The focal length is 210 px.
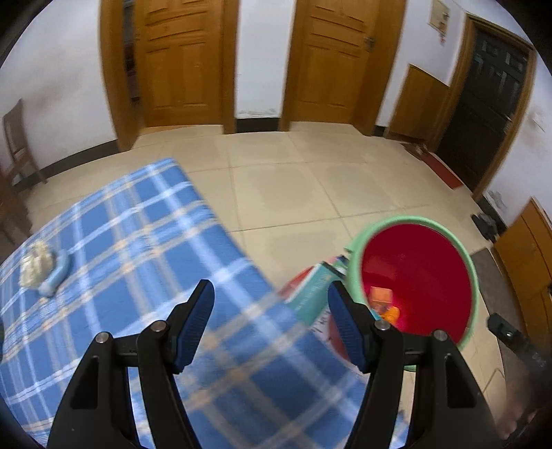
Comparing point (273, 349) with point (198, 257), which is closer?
point (273, 349)

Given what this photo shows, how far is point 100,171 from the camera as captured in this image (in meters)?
1.155

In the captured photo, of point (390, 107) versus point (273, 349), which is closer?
point (273, 349)

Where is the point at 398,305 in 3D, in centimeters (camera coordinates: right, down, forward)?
(30.3, 18.6, 42.6)

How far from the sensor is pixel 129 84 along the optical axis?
1.272 meters

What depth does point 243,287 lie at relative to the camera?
0.193 metres

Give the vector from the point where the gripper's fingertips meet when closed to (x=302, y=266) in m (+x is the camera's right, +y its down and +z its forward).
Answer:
(0.117, 0.118, 0.723)

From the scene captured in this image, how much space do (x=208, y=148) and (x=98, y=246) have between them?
1321 millimetres

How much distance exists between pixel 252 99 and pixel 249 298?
5.077ft

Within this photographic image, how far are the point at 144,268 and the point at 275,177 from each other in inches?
42.75

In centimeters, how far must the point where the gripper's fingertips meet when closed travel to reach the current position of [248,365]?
8.1

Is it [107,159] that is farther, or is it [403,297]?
[107,159]

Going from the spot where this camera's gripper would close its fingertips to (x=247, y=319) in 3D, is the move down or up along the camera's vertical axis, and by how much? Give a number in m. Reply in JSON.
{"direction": "down", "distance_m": 0.045}

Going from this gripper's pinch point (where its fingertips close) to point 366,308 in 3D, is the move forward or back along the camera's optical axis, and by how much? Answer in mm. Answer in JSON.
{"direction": "back", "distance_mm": 45}

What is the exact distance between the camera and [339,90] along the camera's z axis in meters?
1.630

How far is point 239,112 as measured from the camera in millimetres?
1410

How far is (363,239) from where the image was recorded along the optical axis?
0.933 feet

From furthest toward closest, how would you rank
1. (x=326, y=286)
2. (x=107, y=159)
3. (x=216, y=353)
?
(x=107, y=159), (x=326, y=286), (x=216, y=353)

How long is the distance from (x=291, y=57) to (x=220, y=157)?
0.895 meters

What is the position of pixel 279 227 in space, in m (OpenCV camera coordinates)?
(0.029, -0.007, 0.972)

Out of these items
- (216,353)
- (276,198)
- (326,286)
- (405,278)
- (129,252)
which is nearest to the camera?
(216,353)

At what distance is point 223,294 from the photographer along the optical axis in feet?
0.611

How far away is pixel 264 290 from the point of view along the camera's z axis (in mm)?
193

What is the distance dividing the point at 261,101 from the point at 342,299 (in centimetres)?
162.5

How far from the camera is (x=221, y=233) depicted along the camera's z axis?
23.1cm

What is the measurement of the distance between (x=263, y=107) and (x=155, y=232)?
1.519 m

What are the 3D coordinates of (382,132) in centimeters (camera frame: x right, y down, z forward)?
(114.0, -100.0, 184.5)
